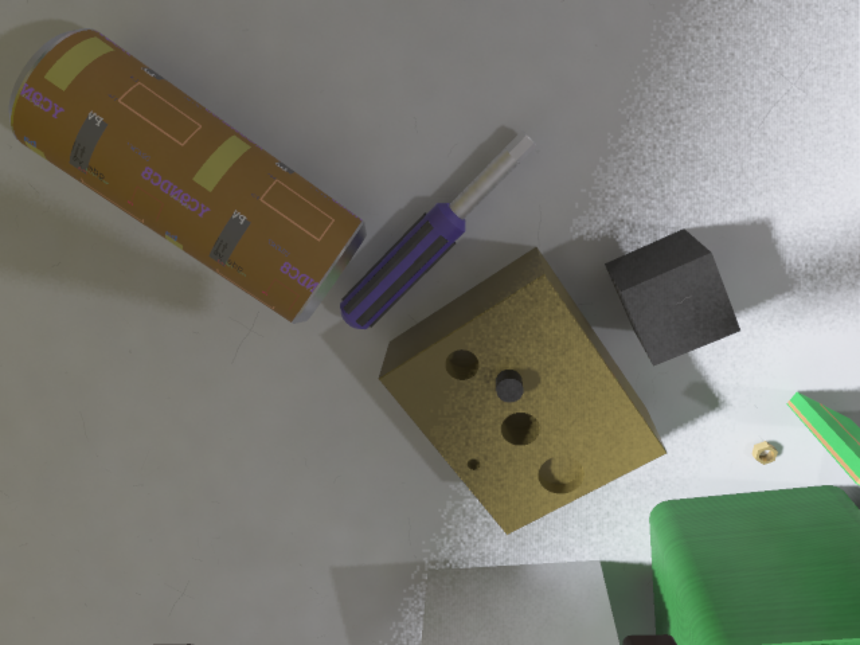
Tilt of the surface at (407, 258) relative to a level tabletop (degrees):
9
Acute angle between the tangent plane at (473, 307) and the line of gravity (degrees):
0
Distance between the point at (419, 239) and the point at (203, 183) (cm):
9
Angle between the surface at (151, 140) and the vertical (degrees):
61
